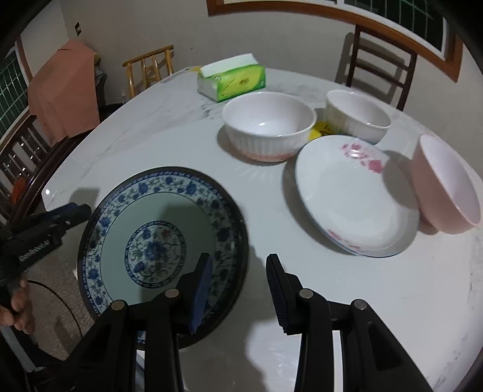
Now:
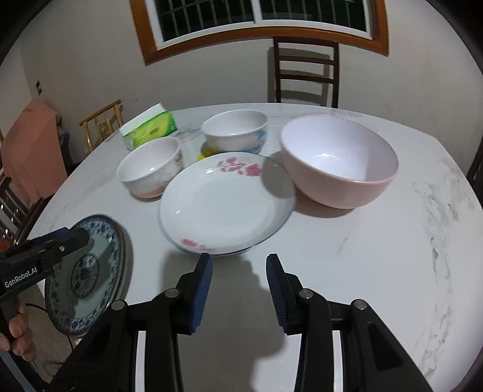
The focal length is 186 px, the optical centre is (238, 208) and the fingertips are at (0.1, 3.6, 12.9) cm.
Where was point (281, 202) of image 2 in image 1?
[404, 211]
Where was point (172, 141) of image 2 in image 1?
[296, 103]
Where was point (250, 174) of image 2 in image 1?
[372, 169]
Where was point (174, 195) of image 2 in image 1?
[306, 169]
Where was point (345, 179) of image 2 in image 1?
[461, 214]
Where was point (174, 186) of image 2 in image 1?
[305, 158]
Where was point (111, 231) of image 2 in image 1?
[211, 195]
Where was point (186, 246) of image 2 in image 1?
[333, 237]
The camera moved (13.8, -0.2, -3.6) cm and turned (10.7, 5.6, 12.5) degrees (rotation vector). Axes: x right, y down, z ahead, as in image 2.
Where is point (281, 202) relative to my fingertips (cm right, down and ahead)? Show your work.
Match in image 1: (404, 211)
Lens distortion: too large to triangulate
Depth by eye ≈ 22.1 cm
Right of the camera = (x - centre x) × depth / focal length = (281 - 238) × 22.1 / 186 = 5.1 cm
Down from the camera = (y - centre y) × depth / focal length = (202 - 208) × 22.1 / 186 = -0.7 cm
Offset = (right, down, depth) - fingertips = (5.1, -0.7, 22.1) - (0.1, 3.6, 12.9) = (5.0, -4.3, 9.2) cm
Is that point where the fingertips would close? no
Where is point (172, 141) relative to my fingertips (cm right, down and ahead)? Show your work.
Match in image 1: (296, 103)
Lens distortion: too large to triangulate
Depth by eye ≈ 28.2 cm
Right of the camera ≈ -11.0 cm
Down from the camera ≈ -11.2 cm
Offset = (right, down, depth) - fingertips = (-11.0, -11.2, 28.2) - (0.1, 3.6, 12.9) = (-11.1, -14.8, 15.3) cm
Is that point where the fingertips would close? no
